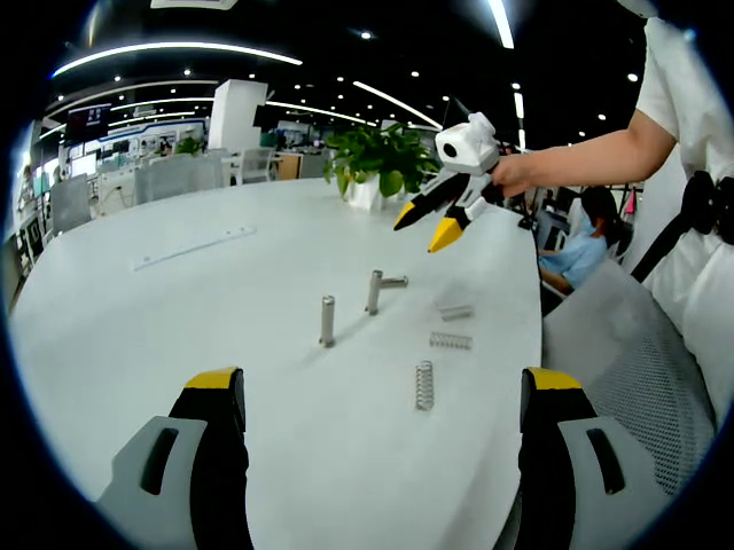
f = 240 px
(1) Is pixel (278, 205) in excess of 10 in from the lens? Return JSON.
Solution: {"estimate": true}
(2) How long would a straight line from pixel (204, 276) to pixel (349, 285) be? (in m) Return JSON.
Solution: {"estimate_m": 0.229}
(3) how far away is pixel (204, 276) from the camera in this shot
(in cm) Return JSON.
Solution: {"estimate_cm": 30.2}
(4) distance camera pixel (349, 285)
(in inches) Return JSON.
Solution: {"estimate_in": 13.9}
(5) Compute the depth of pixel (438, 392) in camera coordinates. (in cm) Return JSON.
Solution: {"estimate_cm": 20.8}
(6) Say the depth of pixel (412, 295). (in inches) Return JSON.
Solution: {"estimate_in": 14.1}
